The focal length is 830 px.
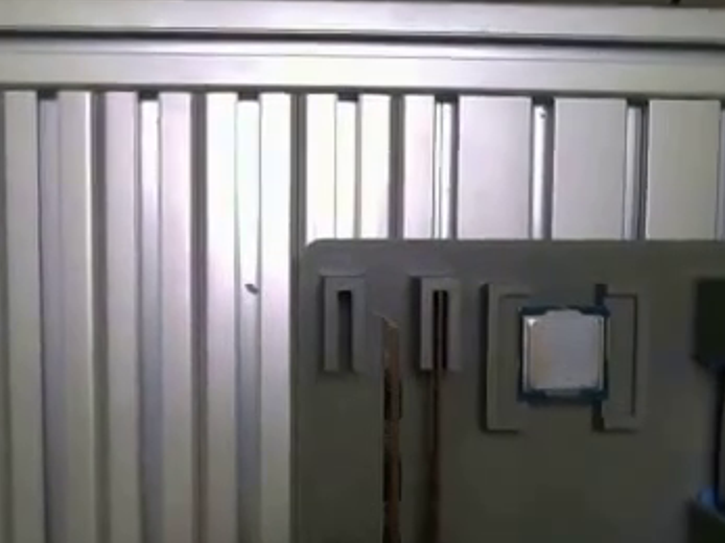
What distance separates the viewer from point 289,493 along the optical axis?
0.33 m

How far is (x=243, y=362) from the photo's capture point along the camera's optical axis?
0.33 meters

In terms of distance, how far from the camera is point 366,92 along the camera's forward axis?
1.107ft

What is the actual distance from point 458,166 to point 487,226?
2.7 centimetres

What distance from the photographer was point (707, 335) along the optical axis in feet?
1.09

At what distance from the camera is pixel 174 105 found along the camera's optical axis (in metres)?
0.33

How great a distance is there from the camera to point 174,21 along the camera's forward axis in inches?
12.84

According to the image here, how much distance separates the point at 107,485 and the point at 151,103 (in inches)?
6.12

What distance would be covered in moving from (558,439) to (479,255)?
82 millimetres

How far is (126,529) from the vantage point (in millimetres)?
326

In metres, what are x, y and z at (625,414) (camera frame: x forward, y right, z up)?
(0.331, 0.105, -0.057)

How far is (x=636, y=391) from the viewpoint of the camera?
0.33 metres

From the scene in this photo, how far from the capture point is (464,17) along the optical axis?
33.9 centimetres

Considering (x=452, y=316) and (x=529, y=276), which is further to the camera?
(x=529, y=276)

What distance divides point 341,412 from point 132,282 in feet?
0.32

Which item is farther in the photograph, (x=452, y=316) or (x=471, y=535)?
(x=471, y=535)

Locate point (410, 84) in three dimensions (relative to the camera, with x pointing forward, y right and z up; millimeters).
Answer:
(337, 19, 74)

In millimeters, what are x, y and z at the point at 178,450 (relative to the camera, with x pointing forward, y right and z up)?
(329, -75, -73)

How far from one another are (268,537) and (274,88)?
182mm

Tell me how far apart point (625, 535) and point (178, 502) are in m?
0.18
